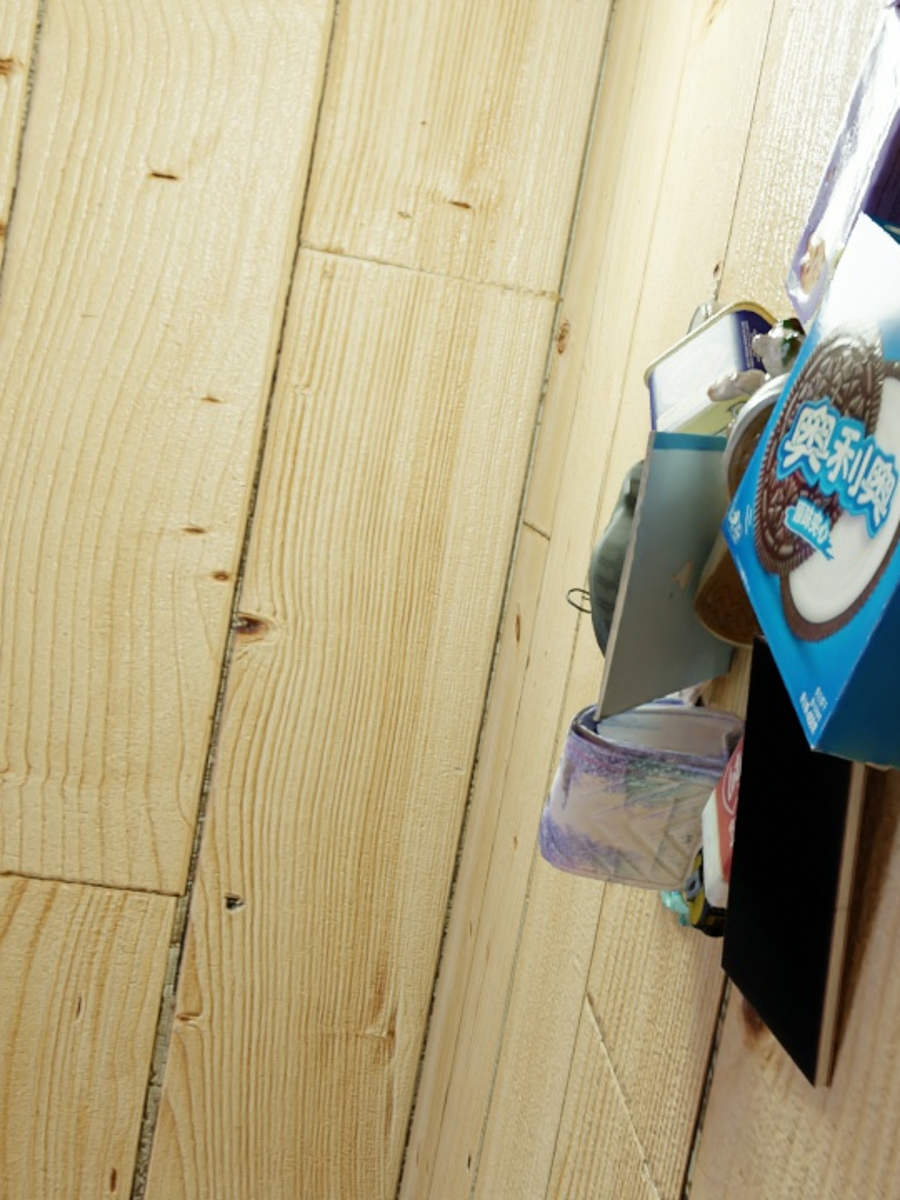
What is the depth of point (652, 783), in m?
1.065
